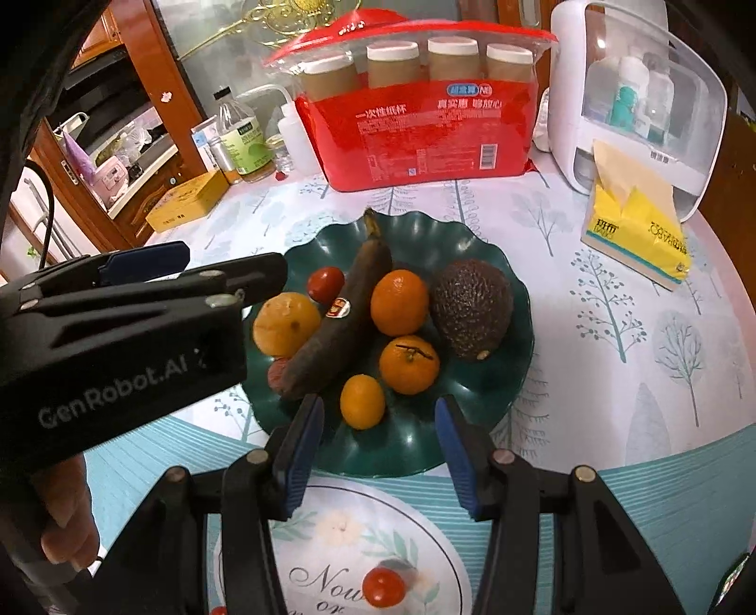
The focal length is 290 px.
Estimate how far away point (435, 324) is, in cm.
19.6
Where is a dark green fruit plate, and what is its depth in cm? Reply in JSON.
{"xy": [402, 445], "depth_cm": 17.8}
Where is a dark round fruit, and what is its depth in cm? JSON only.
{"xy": [471, 295], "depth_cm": 17.6}
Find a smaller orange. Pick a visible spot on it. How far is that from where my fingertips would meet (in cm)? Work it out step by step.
Where the fingertips would meet: pixel (381, 405), depth ~ 12.9 cm
Smaller orange: pixel (408, 364), depth ~ 18.3 cm
Forward = object depth - fingertip depth = 18.3 - 12.9 = 5.4 cm
Right of the fingertips ~ 1.7 cm
Down from the fingertips ~ -1.2 cm
Distance = sqrt(forward**2 + right**2 + down**2) = sqrt(5.4**2 + 1.7**2 + (-1.2)**2) = 5.8 cm
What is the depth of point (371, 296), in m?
0.217
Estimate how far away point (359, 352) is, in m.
0.215
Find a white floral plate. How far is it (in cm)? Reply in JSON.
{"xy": [347, 526], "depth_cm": 16.6}
